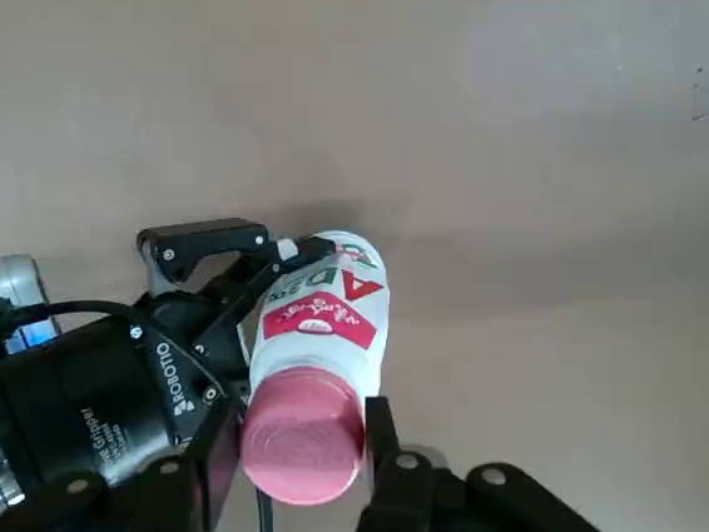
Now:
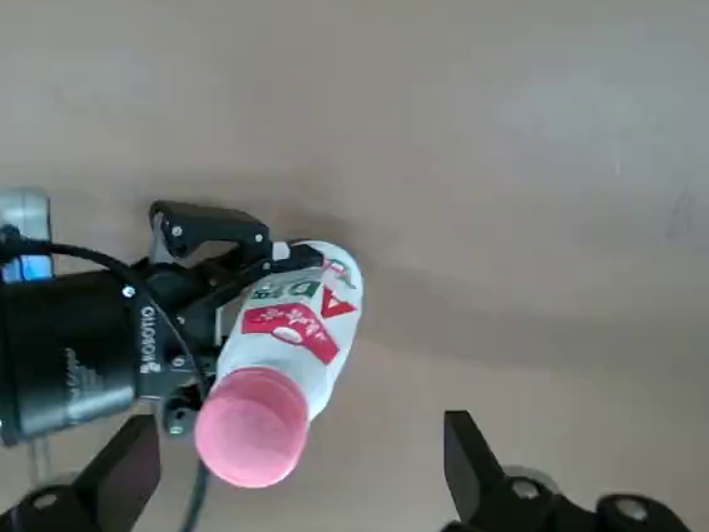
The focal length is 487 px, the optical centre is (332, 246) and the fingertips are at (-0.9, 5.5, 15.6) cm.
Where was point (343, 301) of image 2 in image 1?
[367, 280]
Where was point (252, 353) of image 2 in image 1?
[281, 356]
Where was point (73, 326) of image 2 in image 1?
[85, 384]
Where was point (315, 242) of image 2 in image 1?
[323, 233]
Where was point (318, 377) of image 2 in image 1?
[360, 363]
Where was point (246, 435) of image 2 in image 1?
[296, 444]
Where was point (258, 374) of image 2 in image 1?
[293, 375]
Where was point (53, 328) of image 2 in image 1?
[63, 392]
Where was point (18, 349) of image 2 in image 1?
[29, 425]
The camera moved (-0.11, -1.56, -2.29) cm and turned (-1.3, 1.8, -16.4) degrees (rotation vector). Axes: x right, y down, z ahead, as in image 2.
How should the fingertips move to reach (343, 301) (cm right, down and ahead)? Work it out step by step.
In image 1: (367, 280)
Lens distortion: small
With the camera's turn undone = (367, 280) rotated by (1.3, -1.8, 16.4) degrees = (342, 275)
Shift in y = 275 - 301 = -26 px
Pixels from centre = 275 - 246 = 29 px
Depth = (focal length · move down - pixels from centre · move ahead) / shift = (487 · (-1.56) - 29 · (-2.29)) / (-26) = (-759.72 - (-66.41)) / (-26) = -693.31 / (-26) = 26.7 cm
Right of the camera = (x - centre x) · depth / focal length = (343 - 332) · 26.7 / 487 = 0.6 cm
Down from the camera = (y - centre y) · depth / focal length = (301 - 246) · 26.7 / 487 = 3.0 cm
From the fingertips = (right, down, depth) - fingertips = (0.6, 3.0, 26.7) - (-0.9, 5.5, 15.6) = (1.5, -2.5, 11.1) cm
Would closing now pinch that exact spot? no
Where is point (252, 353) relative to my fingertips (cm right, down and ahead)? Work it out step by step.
In image 1: (281, 356)
Lens distortion: small
With the camera's turn undone = (281, 356) rotated by (1.3, -1.8, 16.4) degrees = (238, 324)
Shift in y = 324 - 353 = -29 px
Pixels from centre = 324 - 246 = 78 px
Depth = (focal length · move down - pixels from centre · move ahead) / shift = (487 · (-1.56) - 78 · (-2.29)) / (-29) = (-759.72 - (-178.62)) / (-29) = -581.1 / (-29) = 20.0 cm
Right of the camera = (x - centre x) · depth / focal length = (252 - 332) · 20.0 / 487 = -3.3 cm
Down from the camera = (y - centre y) · depth / focal length = (353 - 246) · 20.0 / 487 = 4.4 cm
From the fingertips = (right, down, depth) - fingertips = (-3.3, 4.4, 20.0) - (-0.9, 5.5, 15.6) = (-2.4, -1.1, 4.4) cm
Would closing now pinch that exact spot? no
